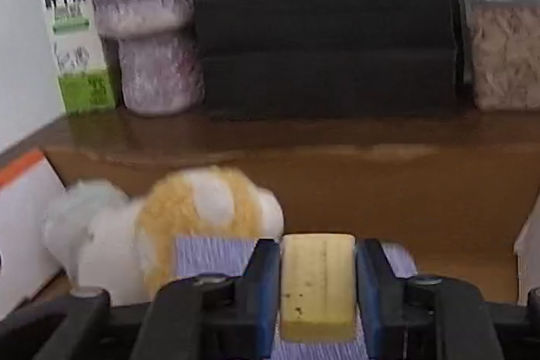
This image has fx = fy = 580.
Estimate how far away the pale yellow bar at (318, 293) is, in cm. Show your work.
Real size ≈ 2.3 cm
Edges: (318, 233), (318, 341)
Size in pixels = 341 - 233 = 108 px
Depth = focal length * real size / size in pixels = 580 * 2.3 / 108 = 12.4 cm
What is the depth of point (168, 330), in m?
0.08
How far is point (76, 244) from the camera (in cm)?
29.3
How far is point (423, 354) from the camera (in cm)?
9.1
